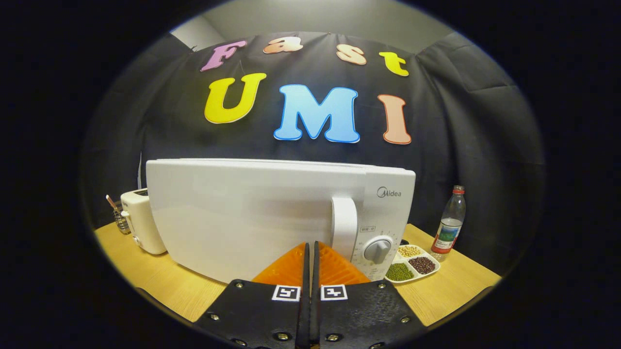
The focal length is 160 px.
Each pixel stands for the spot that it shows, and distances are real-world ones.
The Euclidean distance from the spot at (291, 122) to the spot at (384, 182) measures 537 millimeters.
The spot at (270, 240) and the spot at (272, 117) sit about 577 millimeters from each other.
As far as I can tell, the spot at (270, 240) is 155 millimeters from the camera.
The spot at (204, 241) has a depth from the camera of 155 millimeters.
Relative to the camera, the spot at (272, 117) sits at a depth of 583 millimeters.
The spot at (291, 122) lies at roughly 589 millimeters from the camera.
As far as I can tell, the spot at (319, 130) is 599 millimeters from the camera.
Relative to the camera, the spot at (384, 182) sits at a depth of 154 millimeters.
